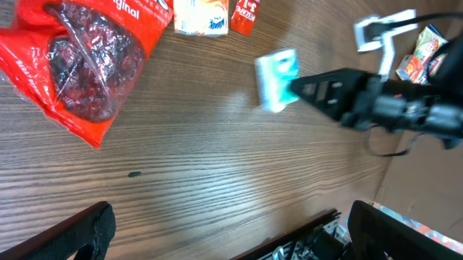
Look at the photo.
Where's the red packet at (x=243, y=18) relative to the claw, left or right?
Right.

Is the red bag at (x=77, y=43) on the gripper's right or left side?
Left.

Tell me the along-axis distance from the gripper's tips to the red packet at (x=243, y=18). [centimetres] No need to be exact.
22 centimetres.

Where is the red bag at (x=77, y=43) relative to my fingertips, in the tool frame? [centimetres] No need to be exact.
It's 9 centimetres to the left, 6 centimetres up and 7 centimetres forward in the gripper's frame.

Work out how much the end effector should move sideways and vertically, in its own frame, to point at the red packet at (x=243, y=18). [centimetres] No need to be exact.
Right: 1 centimetre / up: 7 centimetres.

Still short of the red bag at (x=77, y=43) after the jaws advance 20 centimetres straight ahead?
Nope.

